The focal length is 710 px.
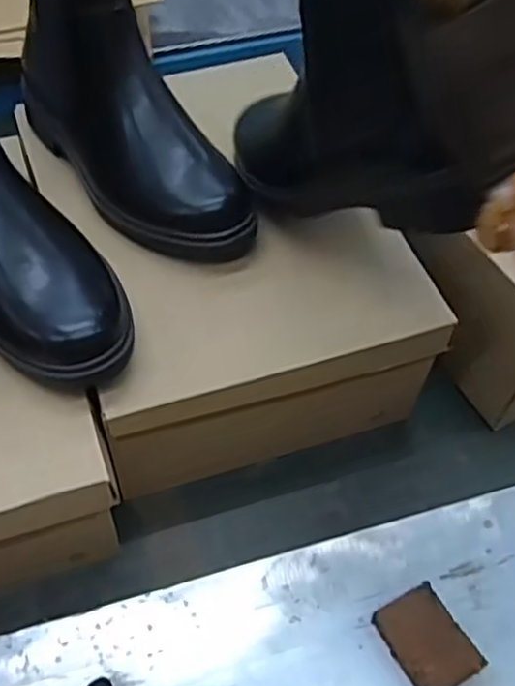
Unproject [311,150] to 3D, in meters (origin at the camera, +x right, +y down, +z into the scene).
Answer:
(0.034, -0.124, 0.481)

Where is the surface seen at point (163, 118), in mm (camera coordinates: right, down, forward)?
(-69, -161, 533)

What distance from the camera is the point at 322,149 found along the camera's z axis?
47.1 cm

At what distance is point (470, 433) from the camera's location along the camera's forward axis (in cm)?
61.4

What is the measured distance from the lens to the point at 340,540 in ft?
1.709

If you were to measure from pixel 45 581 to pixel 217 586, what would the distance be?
126 millimetres

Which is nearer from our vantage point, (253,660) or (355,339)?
(253,660)

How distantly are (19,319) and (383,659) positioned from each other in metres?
0.331

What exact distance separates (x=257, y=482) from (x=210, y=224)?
0.678 feet

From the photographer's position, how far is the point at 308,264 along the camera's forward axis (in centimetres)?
53.3

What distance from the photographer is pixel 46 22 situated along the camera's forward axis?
53.1 centimetres

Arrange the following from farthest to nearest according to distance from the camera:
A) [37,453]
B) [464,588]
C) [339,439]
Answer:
[339,439], [464,588], [37,453]

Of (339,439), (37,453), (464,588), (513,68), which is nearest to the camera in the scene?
(513,68)

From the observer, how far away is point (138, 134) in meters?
0.529

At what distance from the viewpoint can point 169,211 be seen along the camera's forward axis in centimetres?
53.2

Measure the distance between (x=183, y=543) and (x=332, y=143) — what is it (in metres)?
0.305

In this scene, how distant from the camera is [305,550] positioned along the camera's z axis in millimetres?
516

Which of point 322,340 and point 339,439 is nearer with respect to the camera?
point 322,340

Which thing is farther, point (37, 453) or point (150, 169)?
point (150, 169)

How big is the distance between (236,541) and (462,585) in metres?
0.168

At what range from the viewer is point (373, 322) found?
20.26 inches

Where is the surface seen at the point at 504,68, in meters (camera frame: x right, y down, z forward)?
(0.105, -0.116, 0.326)

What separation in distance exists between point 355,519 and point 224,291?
20.9 cm
